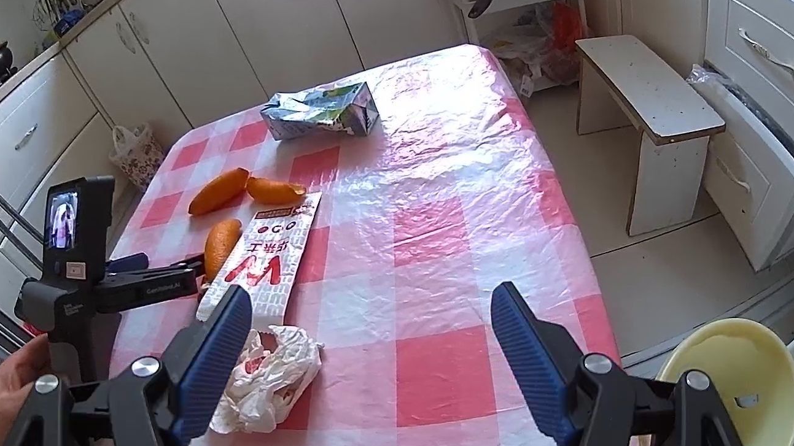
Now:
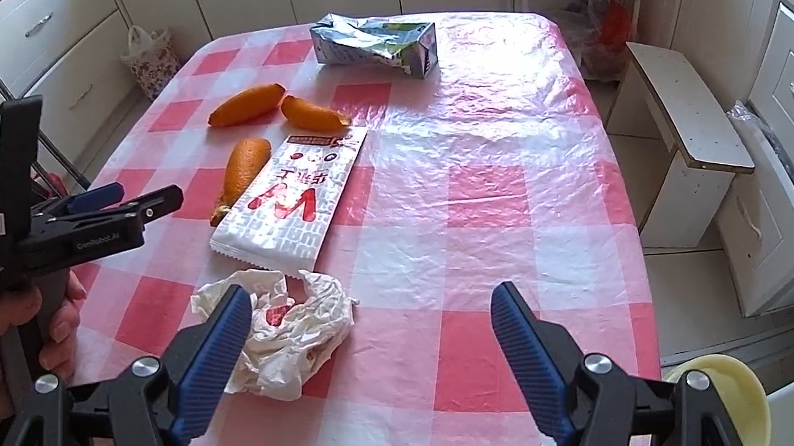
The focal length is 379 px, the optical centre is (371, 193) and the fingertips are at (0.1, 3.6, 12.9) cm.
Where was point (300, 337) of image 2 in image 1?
[267, 377]
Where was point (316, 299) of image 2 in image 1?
[283, 347]
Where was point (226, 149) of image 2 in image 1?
[205, 234]
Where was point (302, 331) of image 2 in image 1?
[270, 372]
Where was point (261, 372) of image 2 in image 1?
[241, 410]
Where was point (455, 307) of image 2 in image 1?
[407, 335]
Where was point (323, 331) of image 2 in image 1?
[289, 371]
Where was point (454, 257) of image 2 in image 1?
[402, 292]
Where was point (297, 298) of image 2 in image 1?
[271, 349]
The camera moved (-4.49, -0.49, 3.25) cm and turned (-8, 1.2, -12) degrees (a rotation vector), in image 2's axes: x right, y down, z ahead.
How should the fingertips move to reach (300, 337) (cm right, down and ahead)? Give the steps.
In image 1: (267, 377)
Lens distortion: too large to triangulate
Estimated depth ~ 16.9 cm
Right of the camera ~ -3.4 cm
Down from the camera ~ 6.9 cm
Offset = (right, down, depth) - fingertips = (-3.4, 6.9, 16.9) - (0.1, 3.6, 12.9) = (-3.5, 3.3, 4.0) cm
Is that point where the fingertips would close? no
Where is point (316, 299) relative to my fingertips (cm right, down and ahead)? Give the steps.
In image 1: (283, 347)
Lens distortion: too large to triangulate
Estimated depth ~ 18.7 cm
Right of the camera ~ -2.8 cm
Down from the camera ~ 5.4 cm
Offset = (right, down, depth) - fingertips = (-2.8, 5.4, 18.7) - (0.1, 3.6, 12.9) = (-2.9, 1.8, 5.8) cm
Is that point where the fingertips would close? no
